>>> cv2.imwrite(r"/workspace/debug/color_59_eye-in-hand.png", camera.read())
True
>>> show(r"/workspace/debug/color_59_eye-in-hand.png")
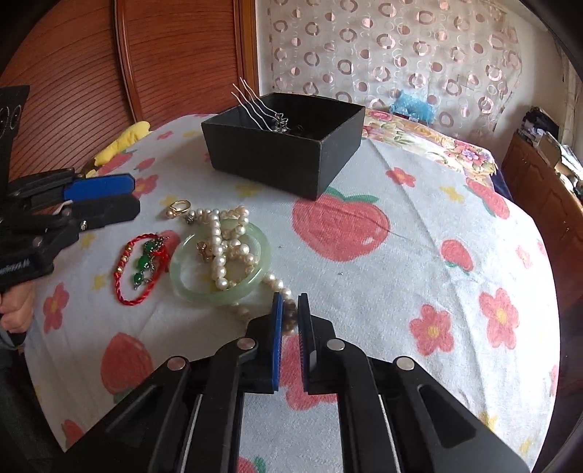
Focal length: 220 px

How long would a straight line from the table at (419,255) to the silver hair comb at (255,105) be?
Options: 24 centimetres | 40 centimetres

24 centimetres

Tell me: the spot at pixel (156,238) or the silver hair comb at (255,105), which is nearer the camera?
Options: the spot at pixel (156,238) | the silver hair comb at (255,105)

the spot at pixel (156,238)

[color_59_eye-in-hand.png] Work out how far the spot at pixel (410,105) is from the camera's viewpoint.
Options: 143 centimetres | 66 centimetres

143 centimetres

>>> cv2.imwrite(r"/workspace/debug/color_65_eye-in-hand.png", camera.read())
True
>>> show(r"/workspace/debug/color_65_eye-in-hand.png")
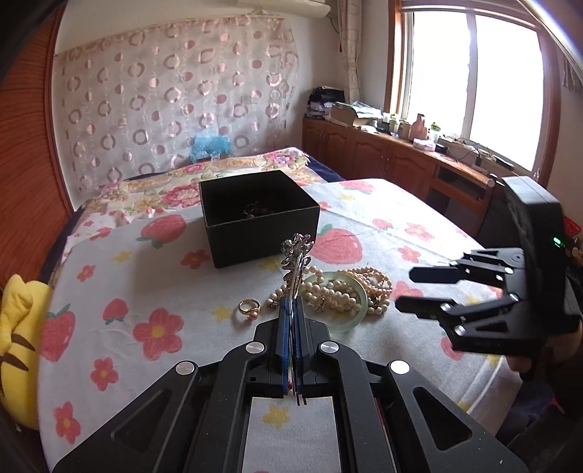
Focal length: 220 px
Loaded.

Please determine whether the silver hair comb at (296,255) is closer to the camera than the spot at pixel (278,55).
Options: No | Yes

Yes

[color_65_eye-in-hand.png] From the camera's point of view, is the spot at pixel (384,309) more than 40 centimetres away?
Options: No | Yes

No

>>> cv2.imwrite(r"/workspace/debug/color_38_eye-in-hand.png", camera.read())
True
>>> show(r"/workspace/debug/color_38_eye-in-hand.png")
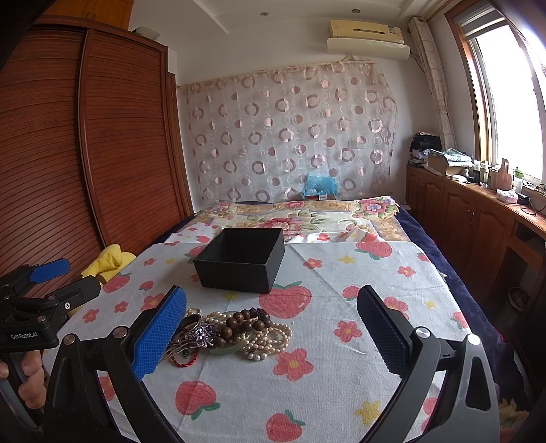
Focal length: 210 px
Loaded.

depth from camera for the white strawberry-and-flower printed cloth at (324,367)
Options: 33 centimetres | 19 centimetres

19 centimetres

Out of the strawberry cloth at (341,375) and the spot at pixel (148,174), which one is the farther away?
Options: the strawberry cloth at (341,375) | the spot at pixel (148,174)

the spot at pixel (148,174)

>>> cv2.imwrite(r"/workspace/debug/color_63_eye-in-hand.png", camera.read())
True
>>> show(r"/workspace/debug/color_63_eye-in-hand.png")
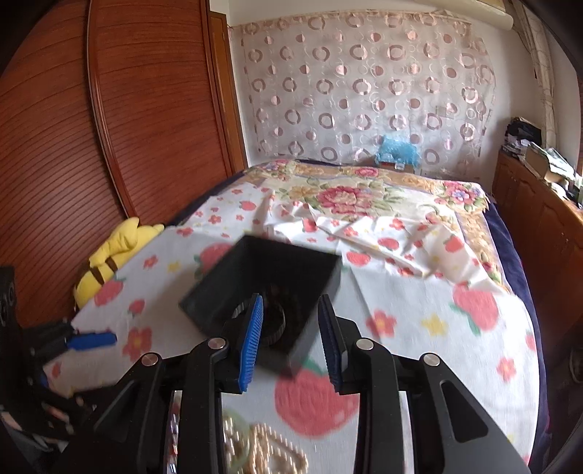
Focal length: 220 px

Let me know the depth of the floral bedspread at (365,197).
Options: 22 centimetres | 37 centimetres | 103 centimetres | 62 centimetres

103 centimetres

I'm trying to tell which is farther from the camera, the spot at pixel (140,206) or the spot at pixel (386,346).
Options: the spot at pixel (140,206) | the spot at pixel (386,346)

the spot at pixel (140,206)

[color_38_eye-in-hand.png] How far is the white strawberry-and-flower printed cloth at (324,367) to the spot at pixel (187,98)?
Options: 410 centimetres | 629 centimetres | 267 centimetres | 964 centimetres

267 centimetres

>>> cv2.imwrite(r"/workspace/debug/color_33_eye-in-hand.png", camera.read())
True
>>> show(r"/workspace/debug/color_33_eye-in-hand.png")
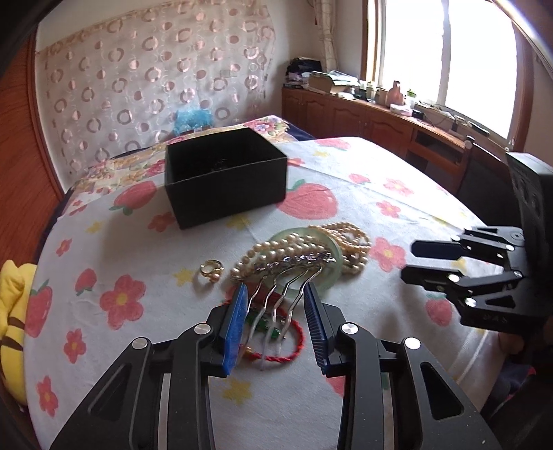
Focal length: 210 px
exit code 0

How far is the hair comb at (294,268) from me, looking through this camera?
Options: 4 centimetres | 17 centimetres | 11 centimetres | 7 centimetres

17 centimetres

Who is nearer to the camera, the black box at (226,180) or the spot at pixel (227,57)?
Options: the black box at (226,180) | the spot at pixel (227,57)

the black box at (226,180)

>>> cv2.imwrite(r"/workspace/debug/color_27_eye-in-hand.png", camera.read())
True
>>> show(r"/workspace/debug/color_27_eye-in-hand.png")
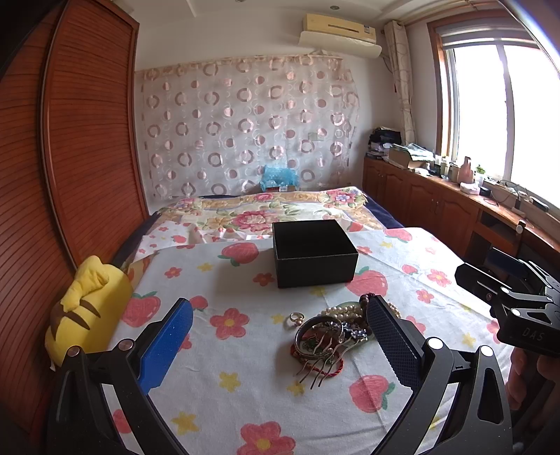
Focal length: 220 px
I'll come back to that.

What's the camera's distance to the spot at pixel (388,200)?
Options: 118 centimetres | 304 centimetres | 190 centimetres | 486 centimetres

190 centimetres

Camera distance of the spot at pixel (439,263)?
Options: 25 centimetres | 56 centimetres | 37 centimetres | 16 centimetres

37 centimetres

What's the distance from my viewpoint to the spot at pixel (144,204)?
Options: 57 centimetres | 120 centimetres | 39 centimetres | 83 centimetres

120 centimetres

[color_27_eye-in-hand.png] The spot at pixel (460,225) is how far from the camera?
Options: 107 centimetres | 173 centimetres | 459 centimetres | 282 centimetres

107 centimetres

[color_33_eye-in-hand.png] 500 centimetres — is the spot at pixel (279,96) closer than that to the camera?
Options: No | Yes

Yes

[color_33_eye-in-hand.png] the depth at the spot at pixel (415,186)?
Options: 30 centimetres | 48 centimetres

30 centimetres

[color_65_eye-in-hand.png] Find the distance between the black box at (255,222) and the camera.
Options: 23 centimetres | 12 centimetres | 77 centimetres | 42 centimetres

23 centimetres

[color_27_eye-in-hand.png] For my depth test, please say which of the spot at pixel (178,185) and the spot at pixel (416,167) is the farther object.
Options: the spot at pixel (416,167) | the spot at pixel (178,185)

the spot at pixel (178,185)

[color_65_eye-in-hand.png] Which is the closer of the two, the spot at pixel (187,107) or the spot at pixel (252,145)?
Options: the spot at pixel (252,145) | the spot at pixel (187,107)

the spot at pixel (187,107)

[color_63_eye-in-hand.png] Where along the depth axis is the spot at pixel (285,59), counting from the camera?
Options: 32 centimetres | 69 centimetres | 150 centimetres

150 centimetres

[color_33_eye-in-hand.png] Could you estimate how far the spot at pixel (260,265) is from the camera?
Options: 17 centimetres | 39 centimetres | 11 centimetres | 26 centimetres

17 centimetres

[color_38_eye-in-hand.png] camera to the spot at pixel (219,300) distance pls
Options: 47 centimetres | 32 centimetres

32 centimetres

